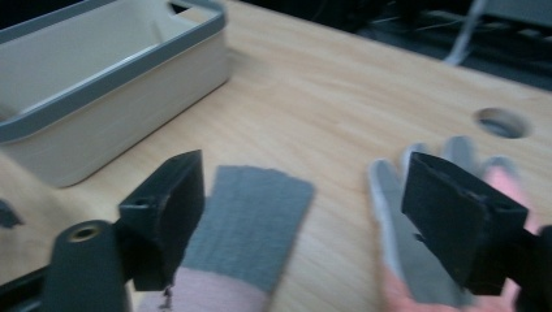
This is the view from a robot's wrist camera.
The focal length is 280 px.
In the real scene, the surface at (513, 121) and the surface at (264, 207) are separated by 28.3 cm, point to point.
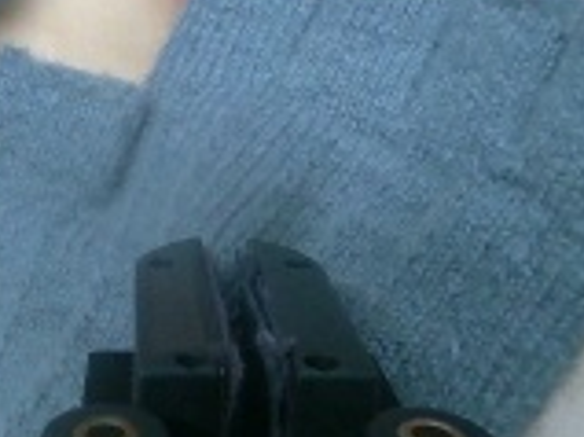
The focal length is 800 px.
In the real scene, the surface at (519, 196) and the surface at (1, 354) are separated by 8.2 cm, point to point.
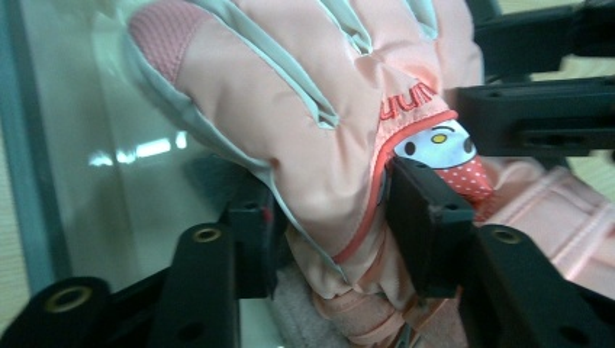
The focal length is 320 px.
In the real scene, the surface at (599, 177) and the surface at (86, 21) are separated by 42.2 cm, point to point.
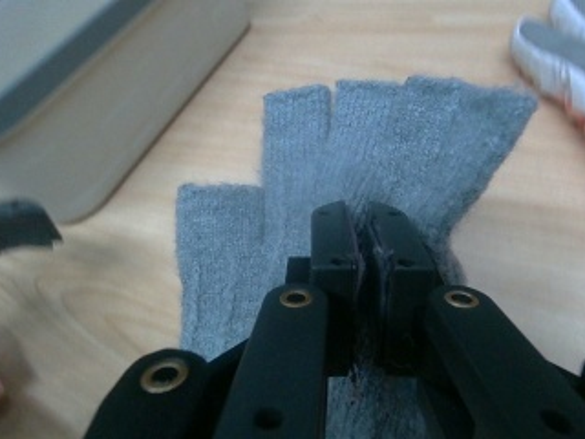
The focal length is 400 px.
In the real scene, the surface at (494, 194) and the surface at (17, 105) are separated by 24.2 cm, point to point.
